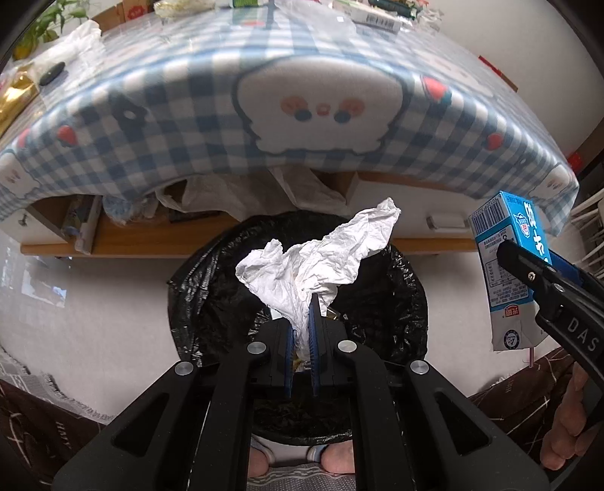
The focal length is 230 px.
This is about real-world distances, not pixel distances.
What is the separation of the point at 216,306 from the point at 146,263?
1.172 feet

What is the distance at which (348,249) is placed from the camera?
11.0cm

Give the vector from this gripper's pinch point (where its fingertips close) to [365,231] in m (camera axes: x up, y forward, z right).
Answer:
(0.043, -0.018, 0.033)

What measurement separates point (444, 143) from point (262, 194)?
0.226 meters

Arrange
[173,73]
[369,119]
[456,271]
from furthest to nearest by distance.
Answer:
1. [456,271]
2. [369,119]
3. [173,73]

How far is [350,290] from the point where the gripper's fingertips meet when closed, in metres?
0.263

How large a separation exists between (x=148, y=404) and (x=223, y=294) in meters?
0.238

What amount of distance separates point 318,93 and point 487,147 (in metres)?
0.151

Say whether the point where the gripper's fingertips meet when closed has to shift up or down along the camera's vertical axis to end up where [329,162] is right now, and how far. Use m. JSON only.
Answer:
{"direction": "up", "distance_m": 0.101}

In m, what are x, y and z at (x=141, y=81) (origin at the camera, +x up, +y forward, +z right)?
(0.097, 0.085, -0.092)

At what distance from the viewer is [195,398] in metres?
0.056

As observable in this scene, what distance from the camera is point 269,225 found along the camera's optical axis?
27.4cm

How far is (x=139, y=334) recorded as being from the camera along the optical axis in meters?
0.425

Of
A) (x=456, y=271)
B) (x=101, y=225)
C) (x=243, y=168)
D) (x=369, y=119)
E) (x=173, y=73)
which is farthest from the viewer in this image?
(x=456, y=271)

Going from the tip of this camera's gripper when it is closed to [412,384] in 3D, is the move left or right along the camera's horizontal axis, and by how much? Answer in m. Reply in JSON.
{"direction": "right", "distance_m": 0.034}

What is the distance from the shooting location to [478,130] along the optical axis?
12.2 cm

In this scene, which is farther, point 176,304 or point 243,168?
point 176,304

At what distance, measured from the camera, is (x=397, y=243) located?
39.2cm

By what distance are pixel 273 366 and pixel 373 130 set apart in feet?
0.487

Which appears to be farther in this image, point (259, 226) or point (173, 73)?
point (259, 226)

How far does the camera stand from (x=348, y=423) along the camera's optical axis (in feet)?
0.680

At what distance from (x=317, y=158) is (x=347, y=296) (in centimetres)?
28.0

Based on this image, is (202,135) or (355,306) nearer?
(202,135)

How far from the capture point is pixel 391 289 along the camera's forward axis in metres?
0.286

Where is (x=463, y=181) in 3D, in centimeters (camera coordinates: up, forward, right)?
(6.7, 18.4, 16.3)

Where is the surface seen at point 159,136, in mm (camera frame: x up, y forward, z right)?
(77, 125, -96)

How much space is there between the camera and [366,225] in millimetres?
115
